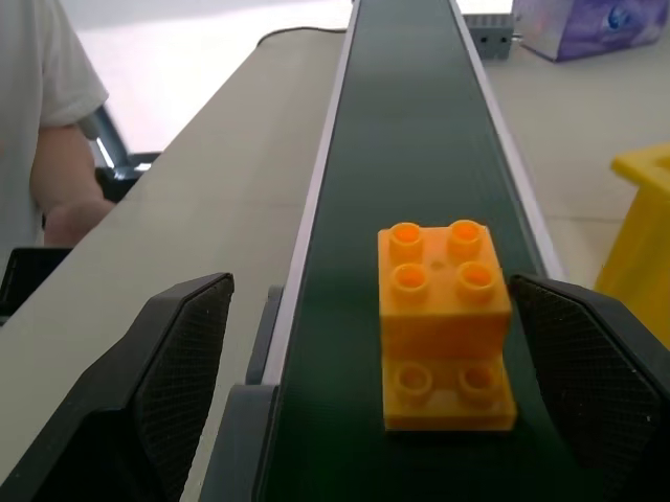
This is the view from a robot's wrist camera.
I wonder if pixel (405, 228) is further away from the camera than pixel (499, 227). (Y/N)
N
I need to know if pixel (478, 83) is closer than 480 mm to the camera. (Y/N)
Y
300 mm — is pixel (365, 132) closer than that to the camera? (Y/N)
Y
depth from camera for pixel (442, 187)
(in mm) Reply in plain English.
171 mm from the camera.
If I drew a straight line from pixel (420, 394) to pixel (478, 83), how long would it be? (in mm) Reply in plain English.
Around 212 mm.
